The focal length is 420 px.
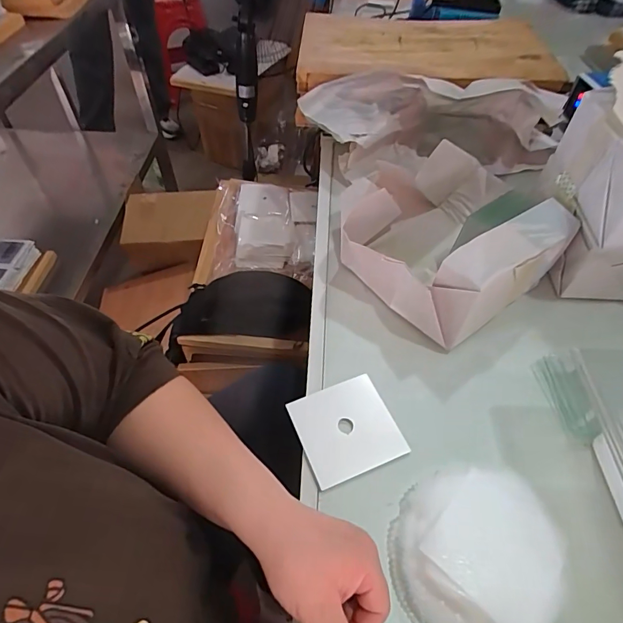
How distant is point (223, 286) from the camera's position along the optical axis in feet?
2.415

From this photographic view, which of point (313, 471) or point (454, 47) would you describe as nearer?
point (313, 471)

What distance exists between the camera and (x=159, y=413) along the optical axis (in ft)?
1.113

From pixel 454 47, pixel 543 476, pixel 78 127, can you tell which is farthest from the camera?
pixel 78 127

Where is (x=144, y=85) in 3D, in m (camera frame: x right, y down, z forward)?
(-0.639, -0.863, 1.599)

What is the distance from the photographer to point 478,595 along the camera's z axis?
12.60 inches

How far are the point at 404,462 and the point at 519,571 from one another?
124 mm

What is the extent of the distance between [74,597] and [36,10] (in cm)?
132.6

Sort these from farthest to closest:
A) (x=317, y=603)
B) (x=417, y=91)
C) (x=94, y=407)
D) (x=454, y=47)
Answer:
(x=454, y=47), (x=417, y=91), (x=94, y=407), (x=317, y=603)

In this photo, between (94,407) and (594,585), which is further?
(594,585)

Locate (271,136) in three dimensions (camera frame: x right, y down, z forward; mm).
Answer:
(-182, -786, 1884)

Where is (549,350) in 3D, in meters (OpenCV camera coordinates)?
(0.285, 0.046, 0.500)

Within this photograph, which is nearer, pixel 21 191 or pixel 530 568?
pixel 530 568

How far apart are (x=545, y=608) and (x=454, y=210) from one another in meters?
0.512

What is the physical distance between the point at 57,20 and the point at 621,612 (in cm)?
151.3

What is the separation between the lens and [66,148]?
5.235 ft

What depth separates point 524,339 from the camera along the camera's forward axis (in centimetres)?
51.1

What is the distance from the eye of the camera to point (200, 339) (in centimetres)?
74.2

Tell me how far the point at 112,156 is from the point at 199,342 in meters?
1.164

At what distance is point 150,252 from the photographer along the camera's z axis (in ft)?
4.136

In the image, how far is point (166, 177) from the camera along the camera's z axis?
185.0 centimetres

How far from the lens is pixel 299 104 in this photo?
0.751 m

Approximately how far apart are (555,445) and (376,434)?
185 millimetres
